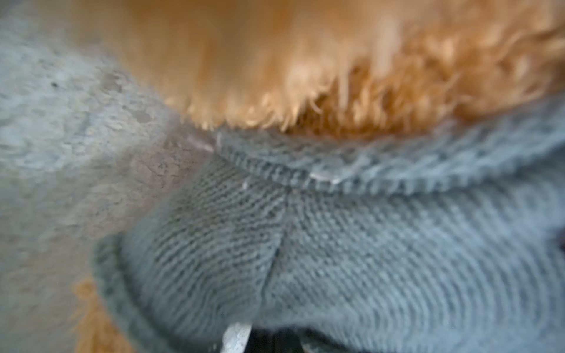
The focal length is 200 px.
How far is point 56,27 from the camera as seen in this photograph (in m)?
0.067

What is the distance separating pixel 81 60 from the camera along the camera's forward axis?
0.070 m

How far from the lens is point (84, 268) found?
7.2cm

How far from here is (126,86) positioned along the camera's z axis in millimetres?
77

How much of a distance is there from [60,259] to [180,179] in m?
0.046

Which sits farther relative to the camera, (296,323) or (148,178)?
(148,178)

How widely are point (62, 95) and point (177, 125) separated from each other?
1.43 inches

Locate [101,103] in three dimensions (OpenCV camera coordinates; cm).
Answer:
(-6.4, -3.0, 7.3)

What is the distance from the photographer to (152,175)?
0.271 ft

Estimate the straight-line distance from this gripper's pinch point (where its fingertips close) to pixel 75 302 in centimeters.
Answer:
7.5

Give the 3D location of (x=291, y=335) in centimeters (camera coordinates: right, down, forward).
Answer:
(0.6, 4.6, 6.5)

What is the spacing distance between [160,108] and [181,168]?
2.5cm

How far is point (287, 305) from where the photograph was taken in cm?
5.7

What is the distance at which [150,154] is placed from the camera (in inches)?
3.23

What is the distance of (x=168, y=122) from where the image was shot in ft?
0.280

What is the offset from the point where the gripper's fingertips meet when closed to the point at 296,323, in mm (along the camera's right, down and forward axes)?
(8, -11, -33)

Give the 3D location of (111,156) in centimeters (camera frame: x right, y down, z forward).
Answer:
(-6.2, -1.2, 7.5)

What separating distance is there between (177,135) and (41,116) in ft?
0.133

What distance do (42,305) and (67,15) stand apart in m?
0.093

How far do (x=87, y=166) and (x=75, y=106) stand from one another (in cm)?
2.0

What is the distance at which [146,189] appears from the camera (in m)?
0.081
